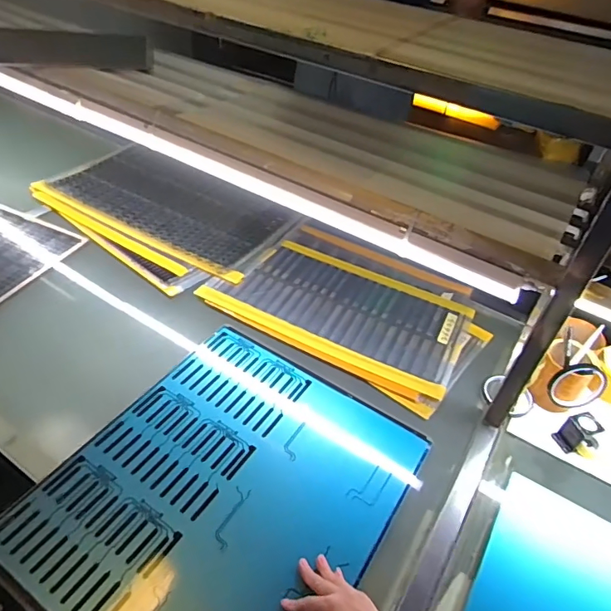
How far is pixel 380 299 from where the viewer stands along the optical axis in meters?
1.051

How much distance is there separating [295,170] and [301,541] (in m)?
0.561

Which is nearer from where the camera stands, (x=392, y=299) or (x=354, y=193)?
(x=354, y=193)

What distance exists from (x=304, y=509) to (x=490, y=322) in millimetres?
590

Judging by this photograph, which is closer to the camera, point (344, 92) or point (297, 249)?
point (297, 249)

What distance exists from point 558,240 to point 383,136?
0.432 metres

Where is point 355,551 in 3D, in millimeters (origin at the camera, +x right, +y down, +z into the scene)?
(68, 331, 652)

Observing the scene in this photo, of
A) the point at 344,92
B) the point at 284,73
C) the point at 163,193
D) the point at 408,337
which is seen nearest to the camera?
the point at 408,337

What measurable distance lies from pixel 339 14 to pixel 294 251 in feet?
1.761

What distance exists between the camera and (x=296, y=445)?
0.771 metres

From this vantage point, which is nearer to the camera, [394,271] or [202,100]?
[202,100]

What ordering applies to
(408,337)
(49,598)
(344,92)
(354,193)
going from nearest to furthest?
(49,598)
(354,193)
(408,337)
(344,92)

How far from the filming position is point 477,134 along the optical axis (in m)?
1.951

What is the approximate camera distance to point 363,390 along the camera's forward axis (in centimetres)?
86.8

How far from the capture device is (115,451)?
2.418ft

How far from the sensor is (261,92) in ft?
3.580

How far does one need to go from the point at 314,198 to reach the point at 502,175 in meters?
0.368

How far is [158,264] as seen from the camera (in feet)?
3.507

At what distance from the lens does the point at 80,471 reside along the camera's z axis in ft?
2.317

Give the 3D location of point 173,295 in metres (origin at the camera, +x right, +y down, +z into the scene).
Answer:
(-0.276, -0.020, 1.012)

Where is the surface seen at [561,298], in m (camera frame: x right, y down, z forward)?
(0.341, -0.009, 0.646)

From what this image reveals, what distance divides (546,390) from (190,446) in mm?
612

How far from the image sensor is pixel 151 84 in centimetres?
102.7
